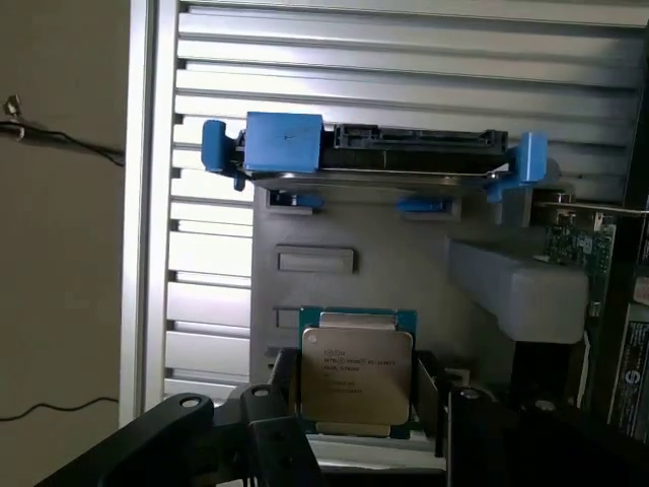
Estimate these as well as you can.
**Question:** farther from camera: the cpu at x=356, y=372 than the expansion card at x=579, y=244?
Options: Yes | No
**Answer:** No

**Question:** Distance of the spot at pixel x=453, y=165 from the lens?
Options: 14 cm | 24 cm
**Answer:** 14 cm

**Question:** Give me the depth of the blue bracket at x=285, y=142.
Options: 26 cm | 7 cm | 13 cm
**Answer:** 13 cm

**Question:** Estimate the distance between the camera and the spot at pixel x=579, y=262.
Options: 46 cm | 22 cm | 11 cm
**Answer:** 22 cm

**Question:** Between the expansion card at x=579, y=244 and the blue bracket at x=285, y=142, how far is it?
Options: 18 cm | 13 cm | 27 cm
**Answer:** 18 cm

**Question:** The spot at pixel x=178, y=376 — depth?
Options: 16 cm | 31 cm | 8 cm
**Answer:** 31 cm

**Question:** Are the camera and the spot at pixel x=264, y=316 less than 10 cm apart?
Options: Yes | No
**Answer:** No

